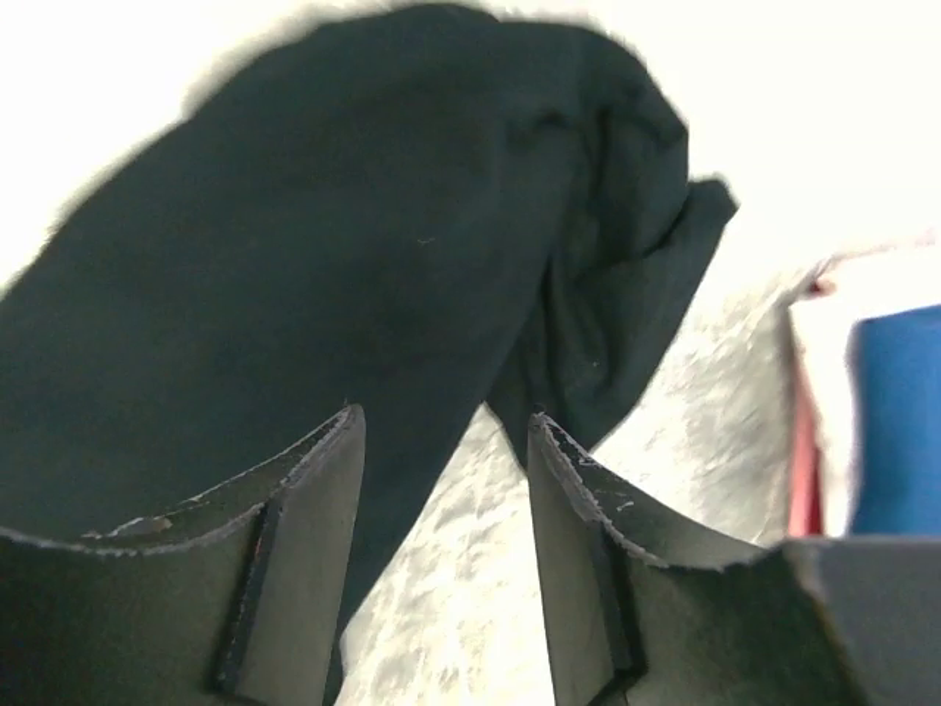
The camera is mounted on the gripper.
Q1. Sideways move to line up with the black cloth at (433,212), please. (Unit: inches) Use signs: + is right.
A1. -0.5

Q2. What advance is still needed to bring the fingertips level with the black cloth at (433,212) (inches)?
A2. 6.0

